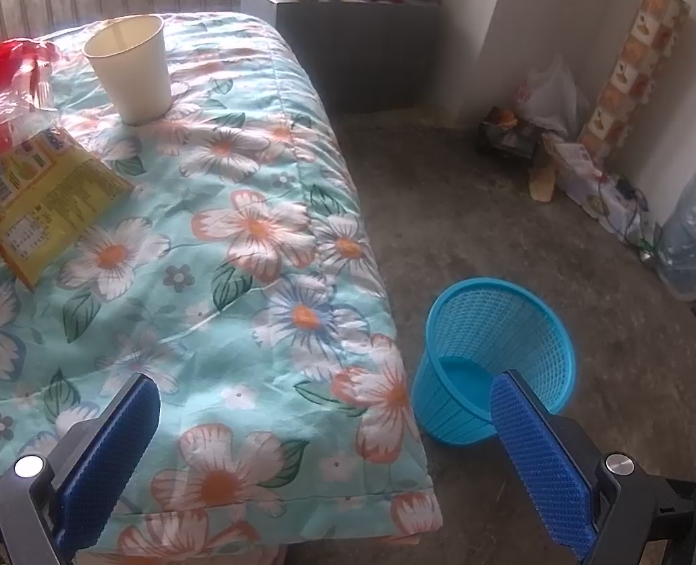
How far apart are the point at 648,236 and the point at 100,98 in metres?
1.428

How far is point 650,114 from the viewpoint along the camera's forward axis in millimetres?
1106

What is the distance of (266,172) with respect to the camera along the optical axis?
0.933 ft

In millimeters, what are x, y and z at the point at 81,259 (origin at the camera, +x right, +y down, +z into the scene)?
(-166, -13, 220)

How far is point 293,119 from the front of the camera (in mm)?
330

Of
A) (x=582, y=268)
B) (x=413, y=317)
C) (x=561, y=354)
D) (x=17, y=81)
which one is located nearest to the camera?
(x=17, y=81)

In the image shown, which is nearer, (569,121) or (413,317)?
(413,317)

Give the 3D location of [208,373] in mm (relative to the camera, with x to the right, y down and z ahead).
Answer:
(-71, 47, 201)

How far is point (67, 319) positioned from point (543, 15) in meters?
1.502

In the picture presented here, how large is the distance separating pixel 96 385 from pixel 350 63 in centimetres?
118.0

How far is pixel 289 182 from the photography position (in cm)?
28.2

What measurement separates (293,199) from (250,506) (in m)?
0.192

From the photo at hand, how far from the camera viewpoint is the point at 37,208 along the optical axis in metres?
0.207

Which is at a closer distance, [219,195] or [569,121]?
[219,195]

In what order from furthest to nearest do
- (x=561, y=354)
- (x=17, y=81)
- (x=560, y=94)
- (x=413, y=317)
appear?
(x=560, y=94)
(x=413, y=317)
(x=561, y=354)
(x=17, y=81)

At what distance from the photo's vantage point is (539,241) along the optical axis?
3.427 feet

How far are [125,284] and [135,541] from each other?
14.3cm

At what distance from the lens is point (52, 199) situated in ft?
0.703

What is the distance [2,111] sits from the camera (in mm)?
177

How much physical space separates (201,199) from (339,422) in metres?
0.169

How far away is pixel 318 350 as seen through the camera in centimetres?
22.0

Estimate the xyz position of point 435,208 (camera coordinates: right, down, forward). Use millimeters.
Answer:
(228, -191, 1051)

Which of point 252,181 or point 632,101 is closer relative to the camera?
point 252,181
